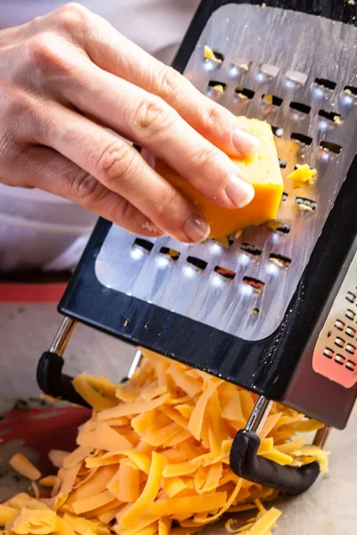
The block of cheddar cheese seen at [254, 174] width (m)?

0.042 meters

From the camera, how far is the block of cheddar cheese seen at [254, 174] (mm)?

481 millimeters

